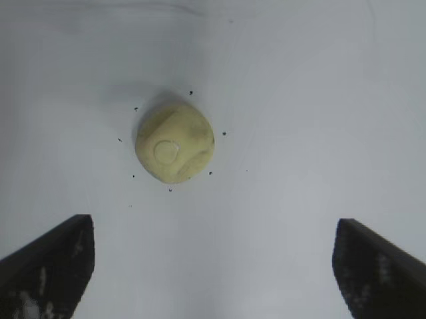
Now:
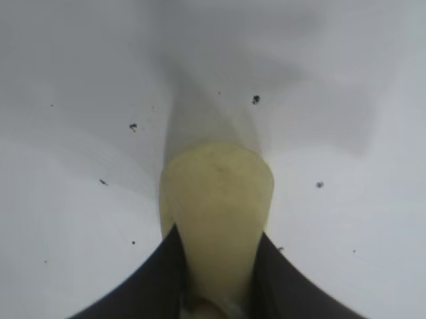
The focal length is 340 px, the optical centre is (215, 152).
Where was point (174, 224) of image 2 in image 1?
on the gripper
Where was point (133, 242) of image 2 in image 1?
[134, 177]
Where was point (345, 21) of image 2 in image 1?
[225, 61]
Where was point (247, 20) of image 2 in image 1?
[185, 62]
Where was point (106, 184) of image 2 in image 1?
[121, 142]
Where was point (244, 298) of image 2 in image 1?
on the gripper
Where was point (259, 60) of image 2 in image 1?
[192, 78]
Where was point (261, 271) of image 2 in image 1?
on the gripper
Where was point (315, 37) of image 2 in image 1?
[214, 68]
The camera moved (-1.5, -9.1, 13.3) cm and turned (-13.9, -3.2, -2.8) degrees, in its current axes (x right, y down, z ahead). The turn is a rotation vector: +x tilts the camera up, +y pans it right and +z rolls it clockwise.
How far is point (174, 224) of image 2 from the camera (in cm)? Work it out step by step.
Match in image 1: it moves with the camera, so can't triangulate
Depth by eye ≈ 10.8 cm
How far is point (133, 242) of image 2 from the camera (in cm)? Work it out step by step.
Match in image 1: (134, 177)
Lens distortion: small
Without the rotation = (134, 177) rotated by (13.9, 3.2, 2.8) degrees = (154, 91)
Parallax in y = 91 - 242 = -151 px
Pixels from centre = 91 - 152 = -61 px
Depth = (focal length * move down - pixels from centre * move ahead) / parallax = (340 * (-9.1) - (-61) * 13.3) / (-151) = (-3094 - (-811.3)) / (-151) = -2282.7 / (-151) = 15.1 cm
